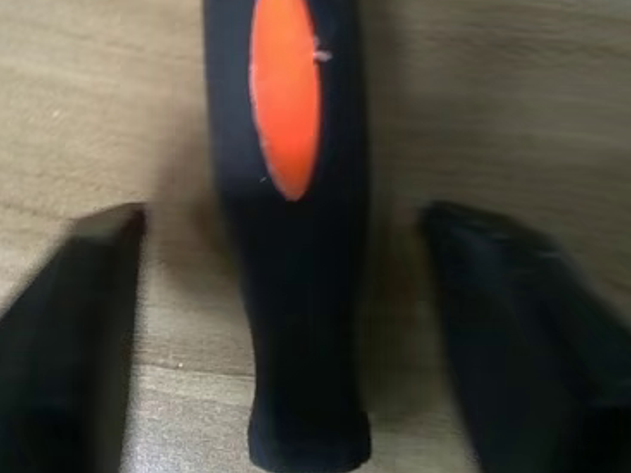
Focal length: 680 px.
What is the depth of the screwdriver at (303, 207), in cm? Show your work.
Physical size ≈ 2.2 cm
Opposite edges: (224, 213), (368, 203)
Apparent size = √((368 − 224)² + (213 − 203)²) = 144 px
Depth = focal length × physical size ÷ apparent size = 680 × 2.2 ÷ 144 = 10.4 cm
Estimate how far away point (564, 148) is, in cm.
11.4
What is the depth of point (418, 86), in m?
0.116
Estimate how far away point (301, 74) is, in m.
0.099
